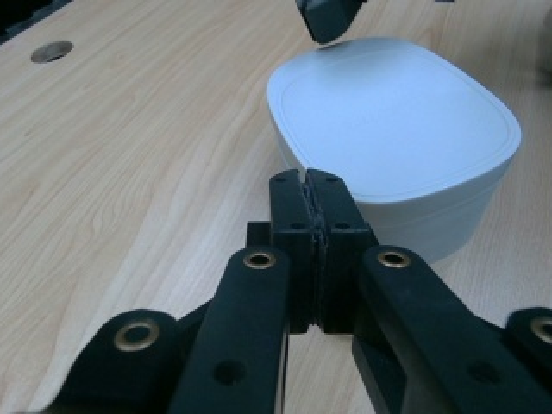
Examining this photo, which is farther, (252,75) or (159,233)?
(252,75)

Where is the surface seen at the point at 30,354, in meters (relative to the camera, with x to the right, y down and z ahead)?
(-0.139, 0.084, 0.210)

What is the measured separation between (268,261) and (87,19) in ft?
1.795

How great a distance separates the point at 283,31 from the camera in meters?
0.416

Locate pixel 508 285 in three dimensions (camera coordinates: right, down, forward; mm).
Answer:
(129, 44, 207)

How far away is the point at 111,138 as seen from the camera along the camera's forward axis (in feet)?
1.072

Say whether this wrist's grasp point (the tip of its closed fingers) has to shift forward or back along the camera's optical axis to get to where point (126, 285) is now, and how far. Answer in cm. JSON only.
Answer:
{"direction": "forward", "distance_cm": 12.1}

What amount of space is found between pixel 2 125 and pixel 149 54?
16.3cm

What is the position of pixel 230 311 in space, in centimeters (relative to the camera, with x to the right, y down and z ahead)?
(-0.8, 1.8, 6.5)

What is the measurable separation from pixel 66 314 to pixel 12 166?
16.8 cm

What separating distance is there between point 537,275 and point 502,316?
3.5cm

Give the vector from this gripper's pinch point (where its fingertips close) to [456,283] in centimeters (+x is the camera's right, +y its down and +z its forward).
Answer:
(9.2, 4.2, 10.0)

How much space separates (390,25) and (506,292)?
0.315 meters

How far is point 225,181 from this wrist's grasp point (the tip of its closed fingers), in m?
0.176

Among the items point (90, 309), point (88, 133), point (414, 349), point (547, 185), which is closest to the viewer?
point (414, 349)

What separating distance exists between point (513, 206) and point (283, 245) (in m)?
0.216

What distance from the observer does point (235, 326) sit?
0.061 metres

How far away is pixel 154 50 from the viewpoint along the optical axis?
0.417 meters

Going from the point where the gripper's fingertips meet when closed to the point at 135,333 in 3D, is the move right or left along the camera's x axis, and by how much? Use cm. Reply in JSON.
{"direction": "left", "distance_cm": 3.3}

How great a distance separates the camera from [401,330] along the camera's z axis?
0.061 m

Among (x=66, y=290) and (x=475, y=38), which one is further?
(x=475, y=38)

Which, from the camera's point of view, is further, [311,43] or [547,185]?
[311,43]

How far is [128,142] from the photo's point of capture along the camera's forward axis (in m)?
0.321

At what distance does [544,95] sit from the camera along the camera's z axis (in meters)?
0.305

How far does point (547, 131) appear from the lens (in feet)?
0.912

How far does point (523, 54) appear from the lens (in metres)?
0.345

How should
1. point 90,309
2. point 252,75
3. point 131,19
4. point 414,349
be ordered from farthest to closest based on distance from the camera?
point 131,19 → point 252,75 → point 90,309 → point 414,349
